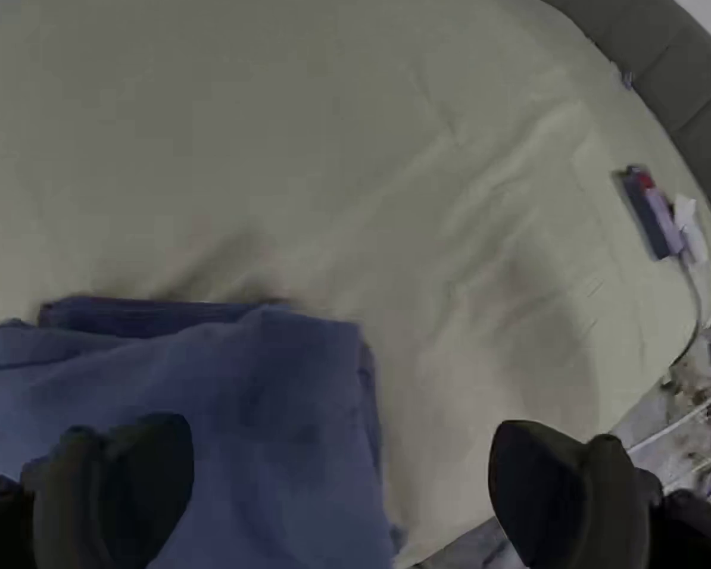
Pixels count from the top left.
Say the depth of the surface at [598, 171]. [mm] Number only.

388

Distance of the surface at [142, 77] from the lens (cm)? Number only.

19.5

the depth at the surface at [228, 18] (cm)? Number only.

24.7

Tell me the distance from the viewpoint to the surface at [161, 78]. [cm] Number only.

20.0

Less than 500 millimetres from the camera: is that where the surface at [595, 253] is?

Yes

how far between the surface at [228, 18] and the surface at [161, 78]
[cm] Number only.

11.4

